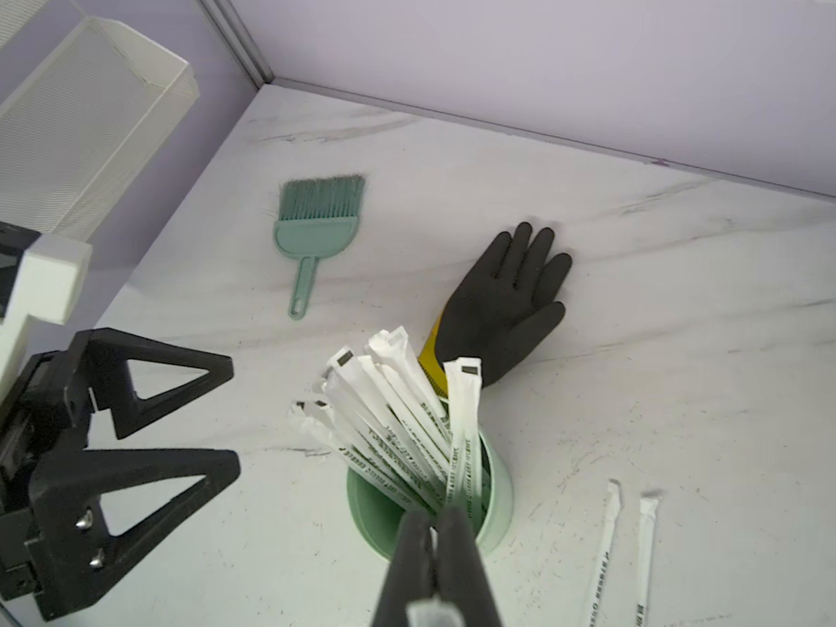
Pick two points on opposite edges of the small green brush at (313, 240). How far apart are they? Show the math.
Real size ≈ 18.6 cm
Edges: (301, 317), (324, 178)
Apparent size = √((324 - 301)² + (317 - 178)²) = 141 px
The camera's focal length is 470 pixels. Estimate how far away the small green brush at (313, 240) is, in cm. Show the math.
Depth = focal length × real size / apparent size = 470 × 18.6 / 141 = 62.0 cm
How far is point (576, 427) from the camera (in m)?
0.454
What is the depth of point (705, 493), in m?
0.409
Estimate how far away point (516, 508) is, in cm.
43.5
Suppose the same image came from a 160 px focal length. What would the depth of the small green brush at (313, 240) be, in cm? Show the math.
Depth = focal length × real size / apparent size = 160 × 18.6 / 141 = 21.1 cm
